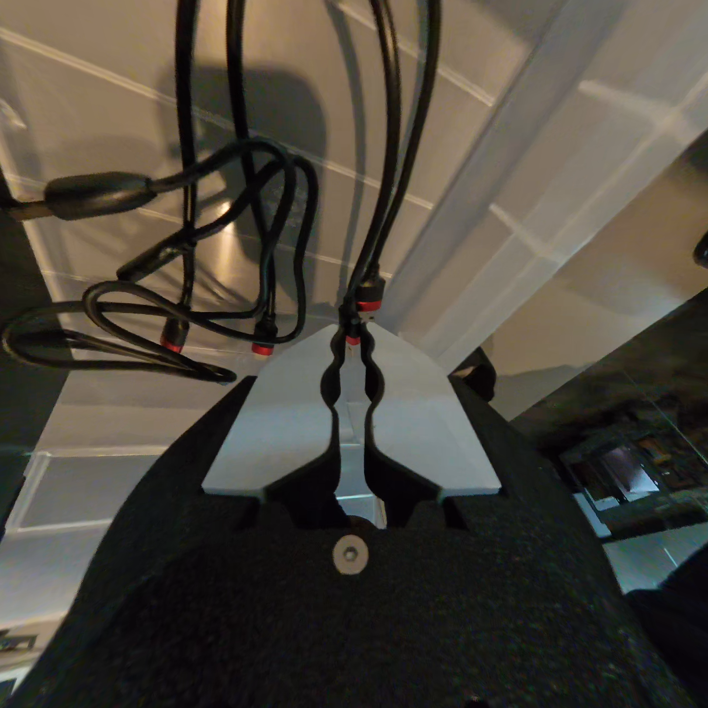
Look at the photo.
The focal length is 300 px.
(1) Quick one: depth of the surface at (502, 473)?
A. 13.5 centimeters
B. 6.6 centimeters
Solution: B.
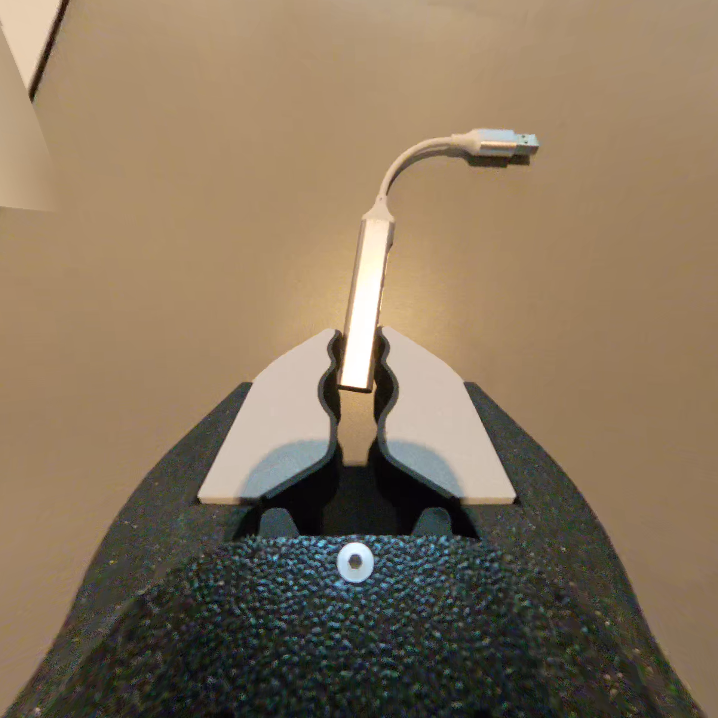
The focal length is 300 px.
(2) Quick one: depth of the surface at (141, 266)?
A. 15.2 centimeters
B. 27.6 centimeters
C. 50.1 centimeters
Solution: A.
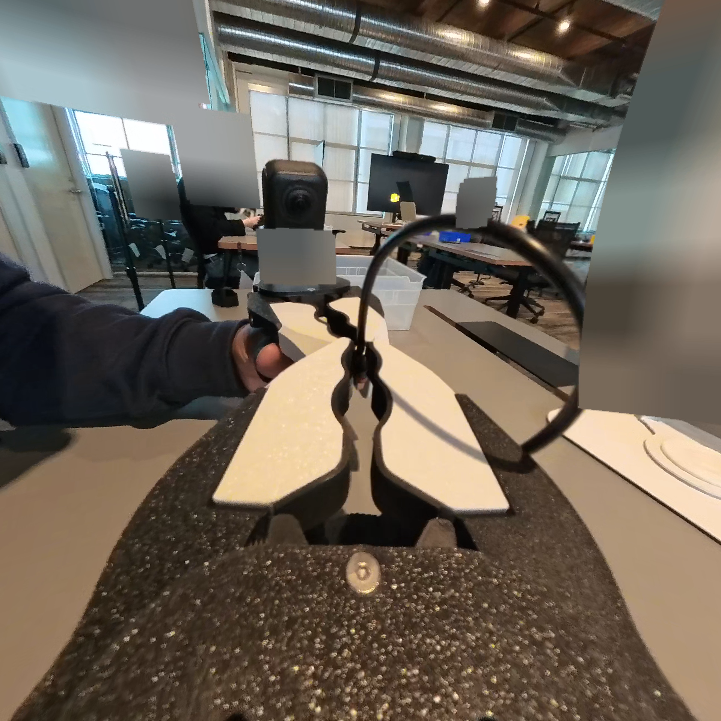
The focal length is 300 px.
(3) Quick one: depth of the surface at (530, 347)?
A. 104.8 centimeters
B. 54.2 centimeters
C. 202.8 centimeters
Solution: B.
